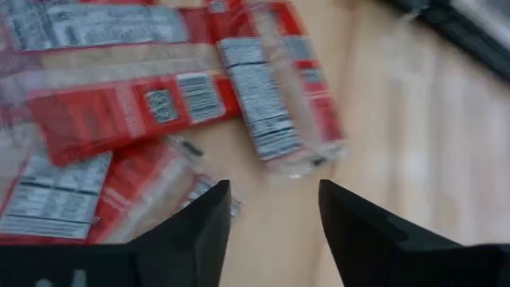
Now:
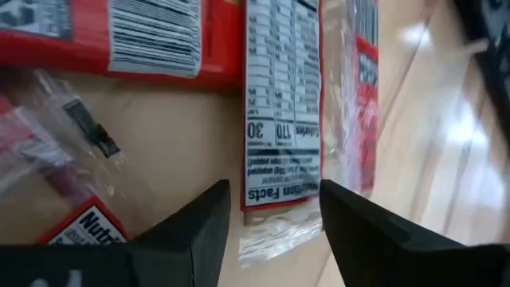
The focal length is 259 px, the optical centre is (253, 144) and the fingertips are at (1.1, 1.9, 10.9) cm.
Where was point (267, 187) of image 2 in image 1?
[270, 150]
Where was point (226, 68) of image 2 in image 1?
[233, 106]
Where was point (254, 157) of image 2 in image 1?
[260, 139]
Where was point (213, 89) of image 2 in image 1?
[232, 117]
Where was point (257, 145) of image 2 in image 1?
[257, 133]
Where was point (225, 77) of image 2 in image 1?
[234, 110]
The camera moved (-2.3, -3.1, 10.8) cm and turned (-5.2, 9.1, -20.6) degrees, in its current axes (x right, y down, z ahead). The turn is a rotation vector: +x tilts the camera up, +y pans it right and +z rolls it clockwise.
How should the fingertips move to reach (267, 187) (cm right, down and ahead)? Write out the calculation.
Match in image 1: (270, 150)
Lens distortion: small
Without the rotation = (270, 150) rotated by (5.2, -9.1, 20.6) degrees = (231, 125)
Parallax in y = 125 - 187 = -62 px
Pixels from centre = 125 - 144 = -19 px
Depth = (focal length × move down - pixels from centre × move ahead) / parallax = (259 × (-3.1) - (-19) × 10.8) / (-62) = (-802.9 - (-205.2)) / (-62) = -597.7 / (-62) = 9.6 cm
Right of the camera = (x - centre x) × depth / focal length = (267 - 253) × 9.6 / 259 = 0.5 cm
Down from the camera = (y - centre y) × depth / focal length = (187 - 144) × 9.6 / 259 = 1.6 cm
From the fingertips = (right, down, depth) - fingertips = (0.5, 1.6, 9.6) - (1.1, 1.9, 10.9) = (-0.6, -0.3, -1.3) cm
Would the fingertips close on that exact spot? yes
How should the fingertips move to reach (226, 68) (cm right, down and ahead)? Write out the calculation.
Match in image 1: (233, 106)
Lens distortion: small, but there's too little parallax to triangulate reliably
Depth by eye ≈ 9.3 cm
Right of the camera = (x - centre x) × depth / focal length = (226 - 253) × 9.3 / 259 = -1.0 cm
Down from the camera = (y - centre y) × depth / focal length = (68 - 144) × 9.3 / 259 = -2.7 cm
From the fingertips = (right, down, depth) - fingertips = (-1.0, -2.7, 9.3) - (1.1, 1.9, 10.9) = (-2.1, -4.6, -1.6) cm
Would the fingertips close on that exact spot? no
